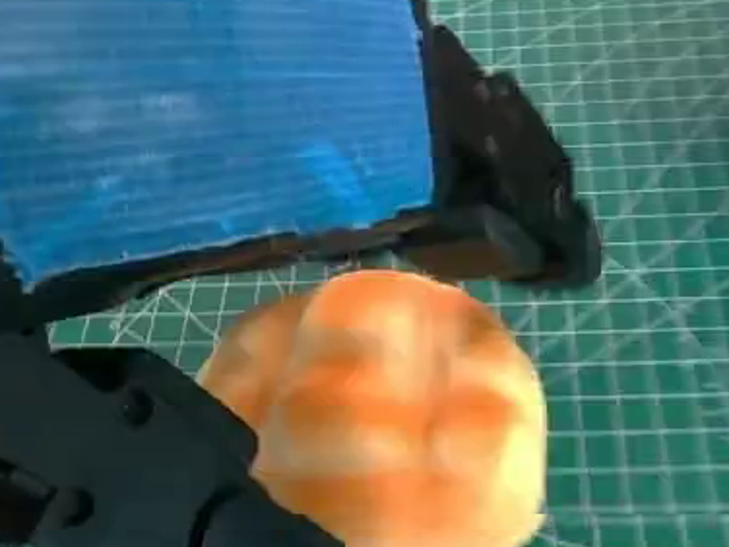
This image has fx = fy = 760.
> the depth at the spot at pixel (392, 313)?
14.5 centimetres
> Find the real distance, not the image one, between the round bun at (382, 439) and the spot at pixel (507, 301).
8.0 centimetres
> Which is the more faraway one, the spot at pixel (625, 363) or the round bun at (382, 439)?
The spot at pixel (625, 363)
